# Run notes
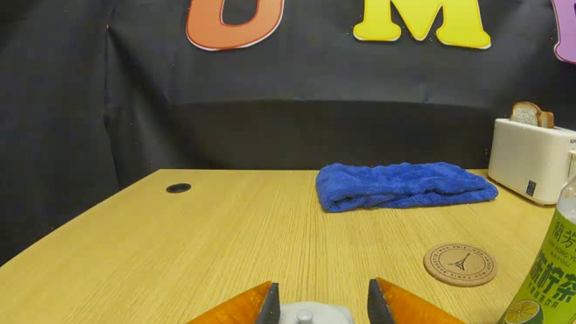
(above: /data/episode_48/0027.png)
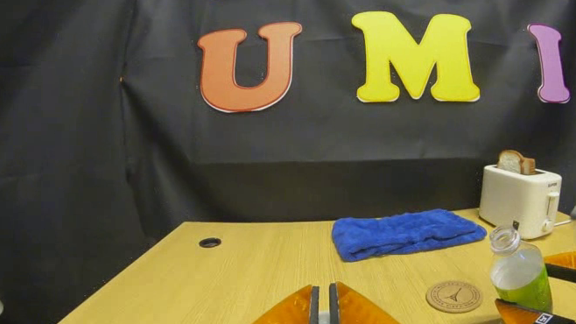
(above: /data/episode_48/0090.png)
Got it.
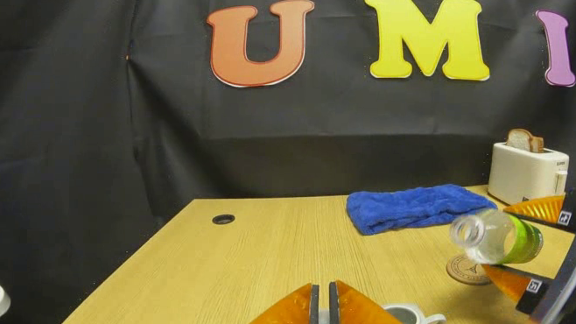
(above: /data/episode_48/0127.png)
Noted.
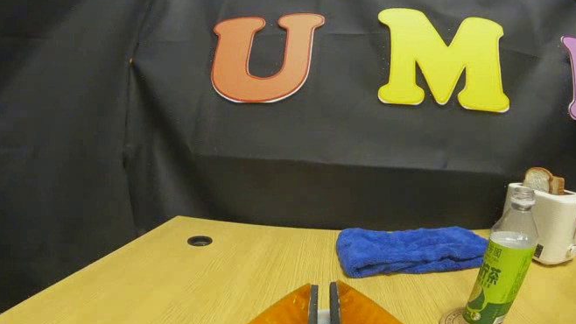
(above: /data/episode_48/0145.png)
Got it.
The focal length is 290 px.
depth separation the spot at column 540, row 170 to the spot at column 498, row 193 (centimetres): 12.6
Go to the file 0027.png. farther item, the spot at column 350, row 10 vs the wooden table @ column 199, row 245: spot at column 350, row 10
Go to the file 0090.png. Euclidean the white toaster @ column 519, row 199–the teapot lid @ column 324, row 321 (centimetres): 54.8
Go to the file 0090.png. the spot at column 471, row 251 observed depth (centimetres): 42.7
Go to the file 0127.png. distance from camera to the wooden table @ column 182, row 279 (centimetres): 37.6
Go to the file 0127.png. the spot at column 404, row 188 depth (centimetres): 68.0
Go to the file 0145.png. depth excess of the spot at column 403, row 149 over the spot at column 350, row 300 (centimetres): 46.3
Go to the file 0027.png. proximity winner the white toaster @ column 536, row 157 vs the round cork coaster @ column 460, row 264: round cork coaster
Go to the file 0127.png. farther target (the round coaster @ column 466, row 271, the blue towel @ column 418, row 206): blue towel
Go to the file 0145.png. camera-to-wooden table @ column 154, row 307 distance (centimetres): 29.4
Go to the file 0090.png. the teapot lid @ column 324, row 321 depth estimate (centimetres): 10.1
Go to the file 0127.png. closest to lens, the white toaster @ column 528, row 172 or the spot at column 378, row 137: white toaster @ column 528, row 172
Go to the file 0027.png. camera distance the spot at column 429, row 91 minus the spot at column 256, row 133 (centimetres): -11.0
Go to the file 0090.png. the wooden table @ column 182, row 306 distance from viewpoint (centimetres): 35.0
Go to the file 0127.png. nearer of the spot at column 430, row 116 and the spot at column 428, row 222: spot at column 428, row 222
